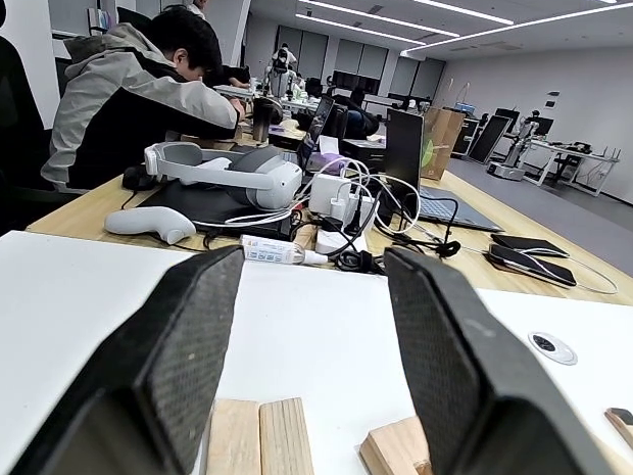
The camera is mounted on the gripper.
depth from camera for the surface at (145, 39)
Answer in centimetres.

Around 90.7 cm.

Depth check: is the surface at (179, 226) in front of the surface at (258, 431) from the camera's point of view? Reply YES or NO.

NO

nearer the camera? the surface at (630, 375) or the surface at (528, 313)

the surface at (630, 375)

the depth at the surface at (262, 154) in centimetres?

Looks like 55.7 cm.

